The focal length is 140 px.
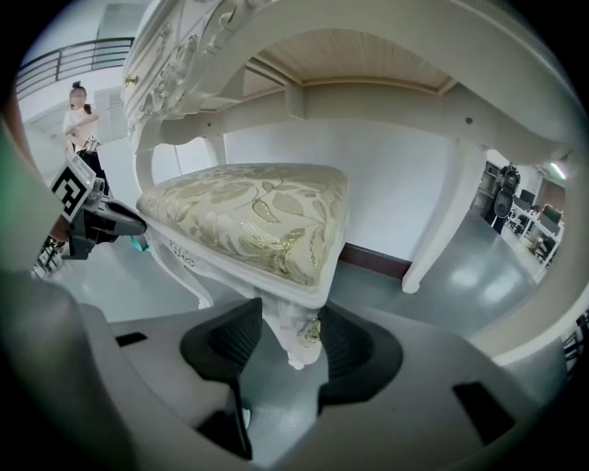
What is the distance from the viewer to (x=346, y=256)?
59.2 centimetres

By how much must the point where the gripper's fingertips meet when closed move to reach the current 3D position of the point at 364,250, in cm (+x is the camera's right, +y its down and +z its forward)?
(30.1, 1.6, 42.7)

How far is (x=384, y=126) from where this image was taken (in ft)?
0.941

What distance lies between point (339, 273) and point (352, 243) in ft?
0.461

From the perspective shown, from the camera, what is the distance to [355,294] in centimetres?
47.5

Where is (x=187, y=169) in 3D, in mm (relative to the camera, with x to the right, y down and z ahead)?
(-817, -494, 857)

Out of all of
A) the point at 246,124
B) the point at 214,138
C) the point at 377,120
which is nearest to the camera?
the point at 377,120

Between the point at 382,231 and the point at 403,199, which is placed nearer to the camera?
the point at 403,199

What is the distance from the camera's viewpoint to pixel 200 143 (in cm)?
62.9

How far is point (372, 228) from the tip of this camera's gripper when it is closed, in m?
0.481

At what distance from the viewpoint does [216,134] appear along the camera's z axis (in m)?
0.477

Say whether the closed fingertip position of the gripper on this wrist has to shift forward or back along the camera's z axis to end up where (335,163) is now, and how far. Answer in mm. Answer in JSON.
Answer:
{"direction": "forward", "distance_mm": 312}

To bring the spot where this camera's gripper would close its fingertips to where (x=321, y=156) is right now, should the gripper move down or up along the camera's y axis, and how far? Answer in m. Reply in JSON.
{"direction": "up", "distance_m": 0.313}

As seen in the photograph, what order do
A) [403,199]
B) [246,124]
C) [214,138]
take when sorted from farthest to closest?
[214,138], [246,124], [403,199]

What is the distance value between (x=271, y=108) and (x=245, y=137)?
20.5 cm

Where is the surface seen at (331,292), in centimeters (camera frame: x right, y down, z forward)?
(14.5, 22.6, 49.6)

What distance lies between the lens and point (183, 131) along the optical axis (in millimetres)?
375

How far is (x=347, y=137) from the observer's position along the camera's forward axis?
0.354 meters

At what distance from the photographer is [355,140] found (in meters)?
0.348

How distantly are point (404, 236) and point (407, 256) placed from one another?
0.092 metres

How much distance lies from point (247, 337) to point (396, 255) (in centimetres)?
59.2

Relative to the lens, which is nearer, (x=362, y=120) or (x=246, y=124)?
(x=362, y=120)

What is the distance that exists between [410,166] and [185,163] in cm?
131.4

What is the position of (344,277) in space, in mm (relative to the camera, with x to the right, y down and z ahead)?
(213, 182, 546)

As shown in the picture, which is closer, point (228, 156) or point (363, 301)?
point (363, 301)

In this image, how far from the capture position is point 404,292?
44.7 centimetres

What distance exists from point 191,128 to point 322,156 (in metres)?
0.528
